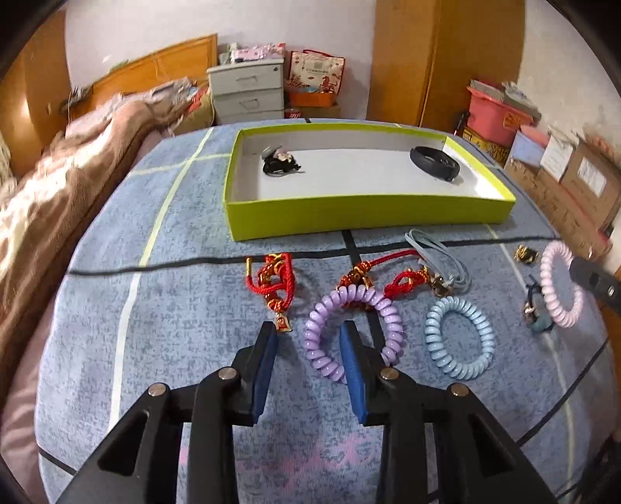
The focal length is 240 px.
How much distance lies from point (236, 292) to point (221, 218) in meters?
0.074

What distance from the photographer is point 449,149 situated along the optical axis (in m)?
0.254

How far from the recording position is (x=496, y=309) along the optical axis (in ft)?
0.428

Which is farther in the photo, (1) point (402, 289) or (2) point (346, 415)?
(1) point (402, 289)

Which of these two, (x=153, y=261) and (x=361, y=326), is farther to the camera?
(x=153, y=261)

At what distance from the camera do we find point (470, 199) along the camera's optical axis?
0.519 ft

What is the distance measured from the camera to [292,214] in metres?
0.151

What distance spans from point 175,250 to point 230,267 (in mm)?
50

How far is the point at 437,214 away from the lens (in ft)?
0.553

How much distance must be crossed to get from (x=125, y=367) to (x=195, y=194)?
16.3 cm

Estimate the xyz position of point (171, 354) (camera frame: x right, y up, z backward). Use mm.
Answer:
(-75, -49, -111)

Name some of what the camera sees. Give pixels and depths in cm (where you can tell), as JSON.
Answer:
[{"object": "purple coil bracelet", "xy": [314, 336]}, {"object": "blue bedspread", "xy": [175, 310], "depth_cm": 12.8}]

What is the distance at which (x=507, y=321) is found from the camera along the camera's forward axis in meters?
0.123

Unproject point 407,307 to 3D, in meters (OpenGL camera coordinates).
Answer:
(0.060, -0.024, -0.132)

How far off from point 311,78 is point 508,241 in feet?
4.996

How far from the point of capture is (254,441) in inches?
3.42

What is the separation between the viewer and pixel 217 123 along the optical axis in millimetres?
1080

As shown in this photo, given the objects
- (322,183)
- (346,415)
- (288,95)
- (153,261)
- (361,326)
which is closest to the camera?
(346,415)
